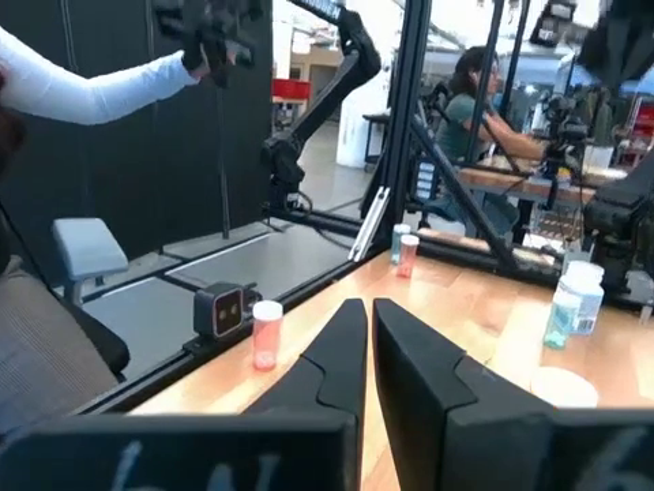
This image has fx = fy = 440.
In this image, the depth of point column 250, row 131 is roughly 367 centimetres.
Relative to the camera, point column 349, row 266 sits at a depth of 72 centimetres.
A string stretched from point column 38, row 183 to point column 89, row 156 would measure 32 centimetres.
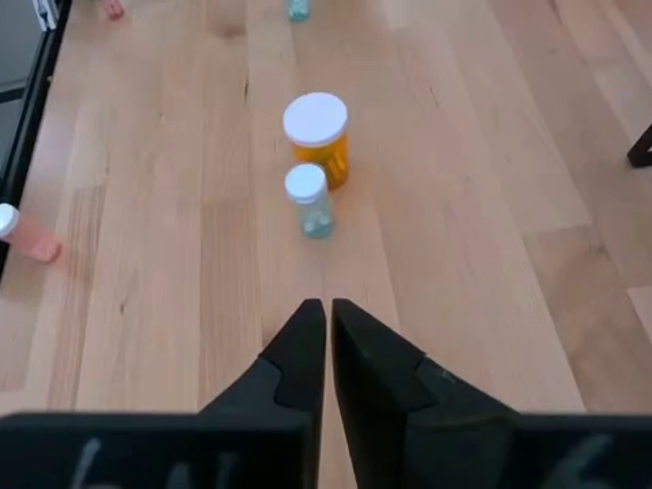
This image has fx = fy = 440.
In this image, the depth of point column 2, row 280 is roughly 36 centimetres.
Relative to the camera, point column 390, row 69 sits at a depth of 41 centimetres.
A string stretched from point column 530, row 67 to point column 140, row 249 would measure 36 centimetres.
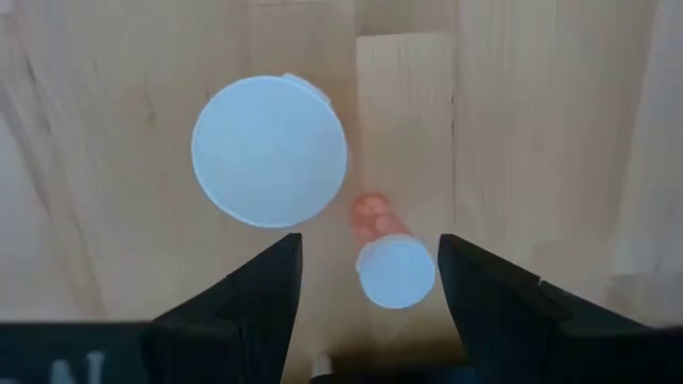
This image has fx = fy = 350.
In this image, the depth of point column 602, row 152 is roughly 18 centimetres.
Relative to the camera, point column 637, row 166 sits at a depth of 18 centimetres.
A string stretched from point column 114, row 77 to point column 447, row 365 would measure 22 centimetres.
